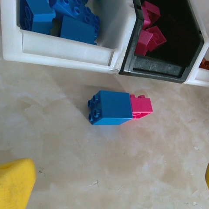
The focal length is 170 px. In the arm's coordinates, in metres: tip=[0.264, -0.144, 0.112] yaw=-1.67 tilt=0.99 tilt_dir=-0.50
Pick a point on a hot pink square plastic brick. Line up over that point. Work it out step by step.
Hot pink square plastic brick: pixel (140, 106)
Going straight down, the gripper lands at: (69, 174)
Offset right in the picture ≈ 0.067 m
Offset up in the picture ≈ 0.077 m
Picture right, in the arm's axes = (cos(yaw), sin(yaw)) = (cos(-1.67), sin(-1.67)) = (-0.099, -0.995)
Picture up, in the arm's axes = (-sin(yaw), cos(yaw)) = (0.995, -0.099)
Move = offset right × picture right + offset up × picture up = 0.067 × (-0.099, -0.995) + 0.077 × (0.995, -0.099) = (0.070, -0.074) m
New position = tip + move = (0.264, -0.144) + (0.070, -0.074) = (0.334, -0.218) m
Length of the move = √(0.070² + (-0.074)²) = 0.102 m
Lined up to begin with (within 0.02 m)? 0.102 ≥ 0.02, so no
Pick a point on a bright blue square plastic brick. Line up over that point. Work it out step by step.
Bright blue square plastic brick: pixel (109, 108)
Going straight down, the gripper lands at: (69, 174)
Offset right in the picture ≈ 0.026 m
Offset up in the picture ≈ 0.066 m
Picture right, in the arm's axes = (cos(yaw), sin(yaw)) = (cos(-1.67), sin(-1.67)) = (-0.099, -0.995)
Picture up, in the arm's axes = (-sin(yaw), cos(yaw)) = (0.995, -0.099)
Move = offset right × picture right + offset up × picture up = 0.026 × (-0.099, -0.995) + 0.066 × (0.995, -0.099) = (0.063, -0.032) m
New position = tip + move = (0.264, -0.144) + (0.063, -0.032) = (0.327, -0.176) m
Length of the move = √(0.063² + (-0.032)²) = 0.071 m
Lined up to begin with (within 0.02 m)? 0.071 ≥ 0.02, so no
